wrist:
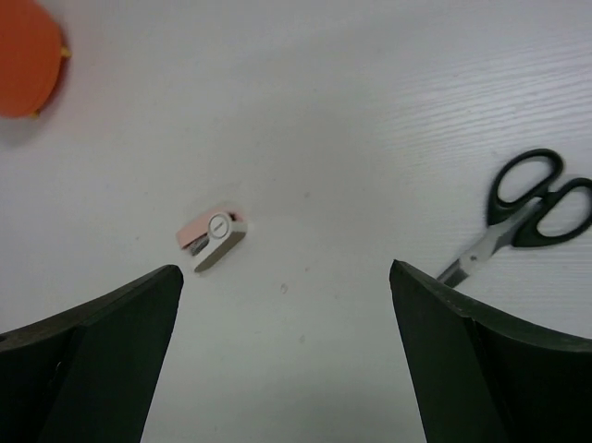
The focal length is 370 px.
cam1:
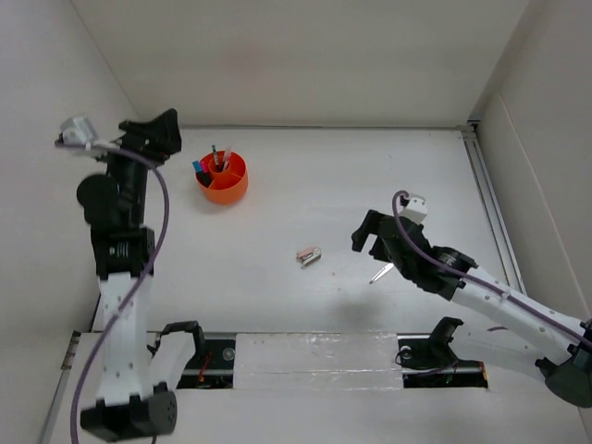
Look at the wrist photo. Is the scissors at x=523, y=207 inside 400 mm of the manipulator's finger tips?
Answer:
Yes
